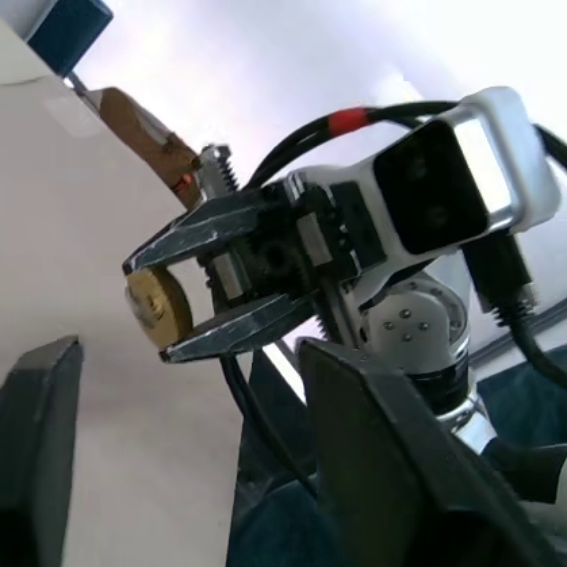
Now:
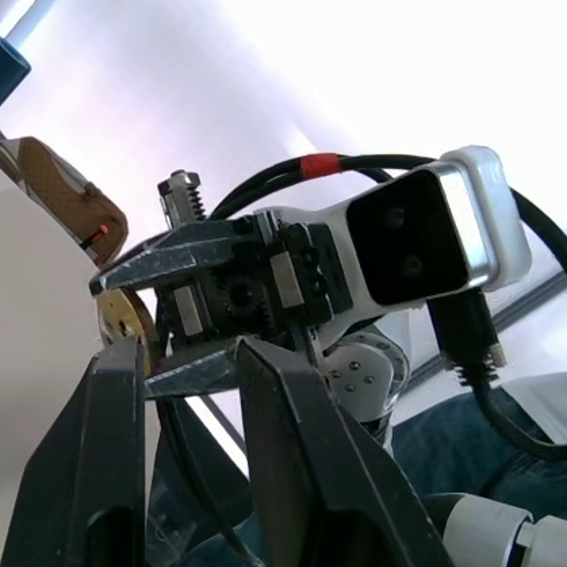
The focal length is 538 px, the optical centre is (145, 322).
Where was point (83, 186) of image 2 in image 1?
[165, 136]
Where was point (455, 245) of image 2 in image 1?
moved
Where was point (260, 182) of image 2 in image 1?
moved
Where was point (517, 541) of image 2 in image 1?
out of view
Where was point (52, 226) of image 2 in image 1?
[141, 168]
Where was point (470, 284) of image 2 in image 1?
moved
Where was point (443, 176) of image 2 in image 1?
moved
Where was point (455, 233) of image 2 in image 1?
moved
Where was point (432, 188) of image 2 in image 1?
moved
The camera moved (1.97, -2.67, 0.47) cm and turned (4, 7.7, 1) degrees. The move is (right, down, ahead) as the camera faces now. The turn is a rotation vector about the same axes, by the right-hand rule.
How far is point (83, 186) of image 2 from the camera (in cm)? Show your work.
Match in image 1: (165, 136)
Lens distortion: small
Without the rotation = (165, 136) rotated by (-4, -7.7, -1) degrees = (90, 177)
Shift in y = 177 − 186 = -9 px, too small to triangulate
Depth by eye ≈ 127.4 cm
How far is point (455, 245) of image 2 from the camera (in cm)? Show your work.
Match in image 1: it moved, so can't triangulate
Depth by eye ≈ 16.4 cm
